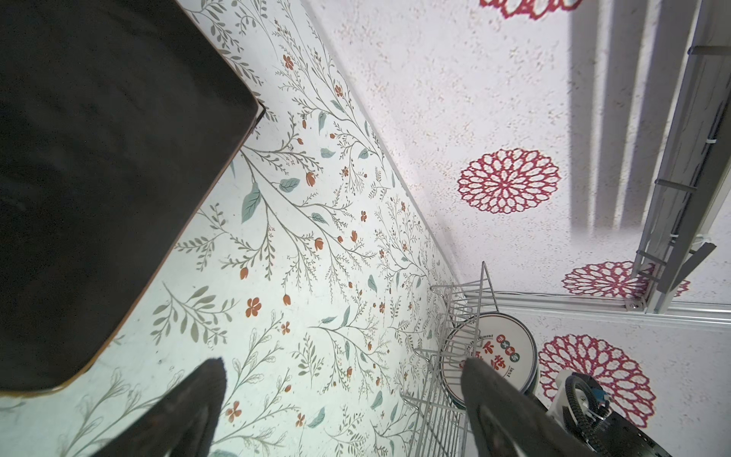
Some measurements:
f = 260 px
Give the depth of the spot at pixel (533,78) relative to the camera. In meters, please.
It's about 0.358m away.
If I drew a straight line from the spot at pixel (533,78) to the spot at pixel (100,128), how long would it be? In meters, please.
Around 0.477m.
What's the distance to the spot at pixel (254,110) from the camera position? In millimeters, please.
Roughly 205mm.
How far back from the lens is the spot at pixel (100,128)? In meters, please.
About 0.136m.
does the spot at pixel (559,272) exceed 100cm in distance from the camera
No
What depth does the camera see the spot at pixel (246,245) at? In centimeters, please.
Roughly 23.8cm.
